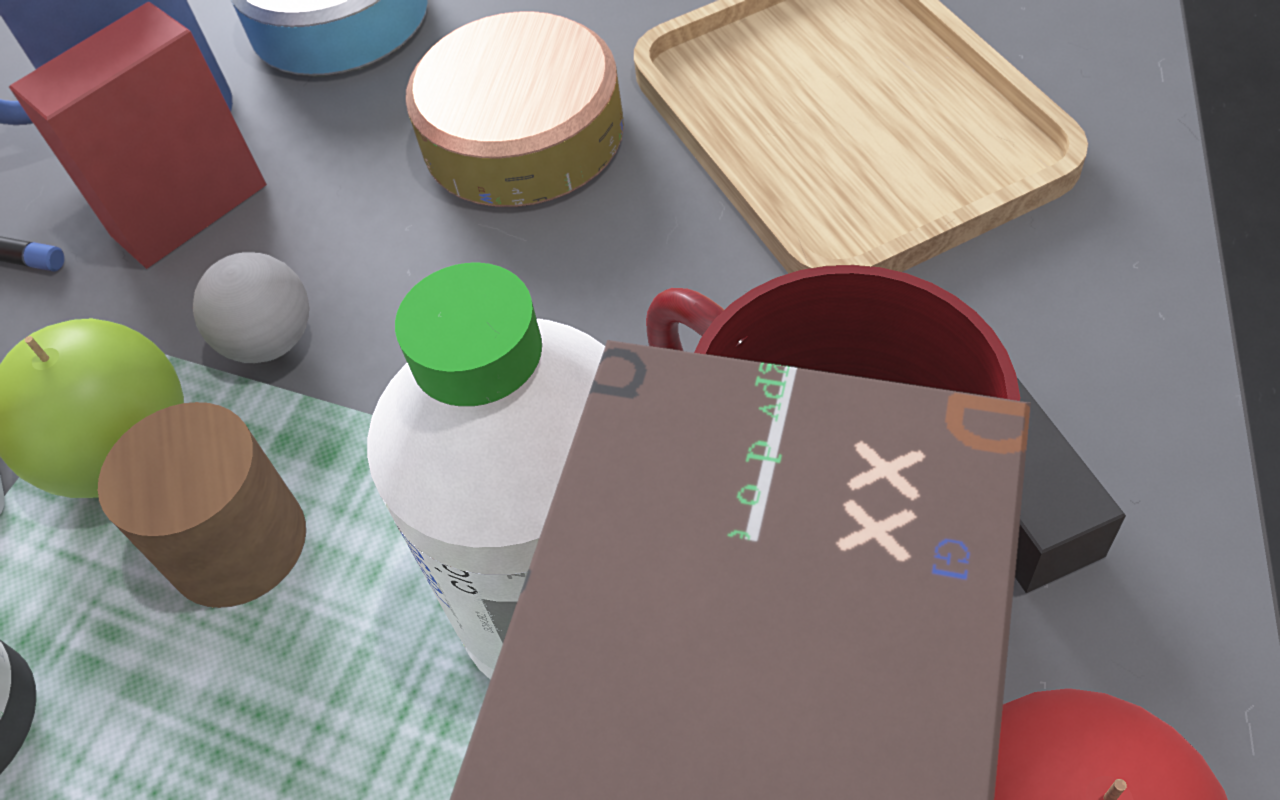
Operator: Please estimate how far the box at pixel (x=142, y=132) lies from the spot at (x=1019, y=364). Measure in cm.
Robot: 32.9
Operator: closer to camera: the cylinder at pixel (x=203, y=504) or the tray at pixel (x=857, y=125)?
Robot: cylinder
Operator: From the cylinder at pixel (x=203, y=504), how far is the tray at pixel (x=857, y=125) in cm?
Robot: 29.0
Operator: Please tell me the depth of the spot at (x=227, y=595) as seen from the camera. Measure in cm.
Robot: 37.0
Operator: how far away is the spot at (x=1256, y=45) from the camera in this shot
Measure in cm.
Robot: 181.2
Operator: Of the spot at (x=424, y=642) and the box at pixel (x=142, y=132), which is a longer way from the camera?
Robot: box at pixel (x=142, y=132)
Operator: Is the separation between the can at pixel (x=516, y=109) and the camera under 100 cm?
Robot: yes
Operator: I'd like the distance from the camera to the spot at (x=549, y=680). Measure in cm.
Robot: 14.3
